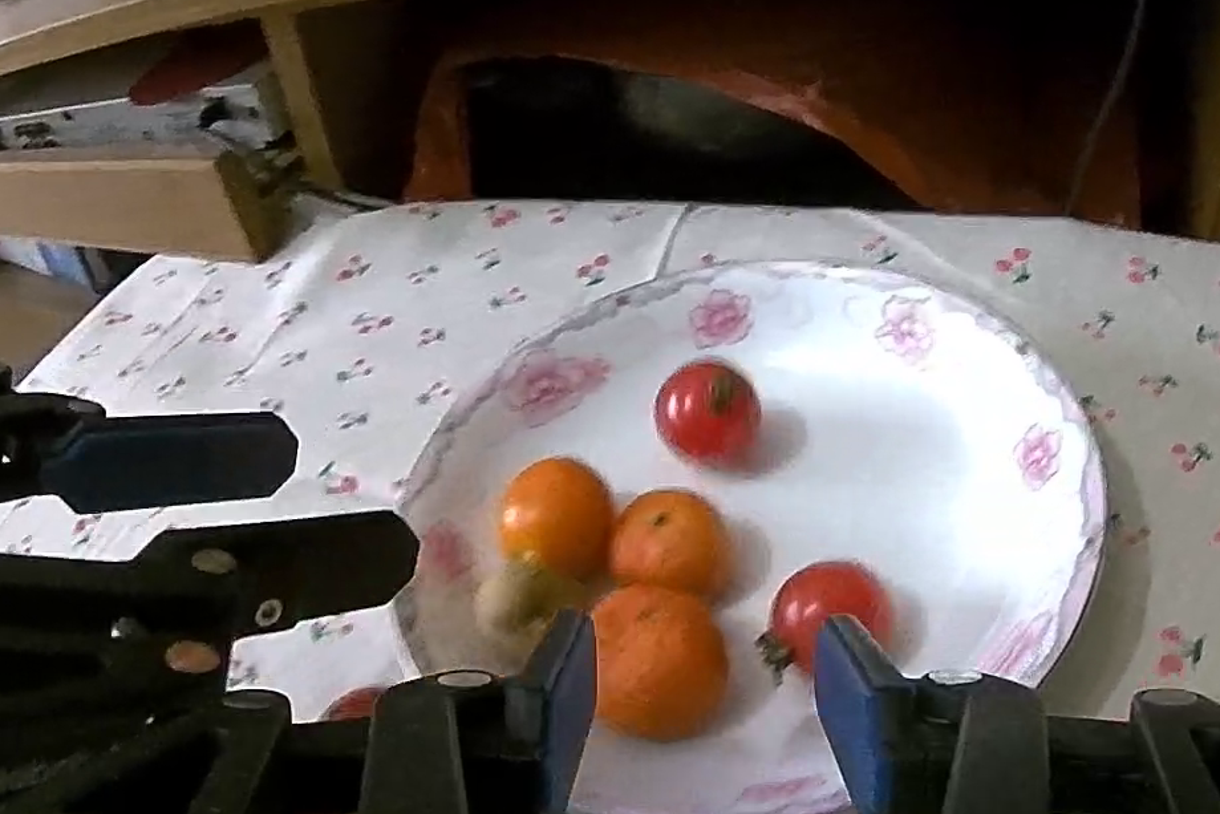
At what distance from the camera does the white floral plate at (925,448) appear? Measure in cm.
Roughly 27.4 centimeters.
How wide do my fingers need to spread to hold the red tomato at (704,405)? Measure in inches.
Roughly 1.2 inches.
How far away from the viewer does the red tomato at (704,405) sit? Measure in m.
Roughly 0.273 meters.
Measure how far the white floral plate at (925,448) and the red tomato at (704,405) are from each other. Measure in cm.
Roughly 6.4 centimeters.
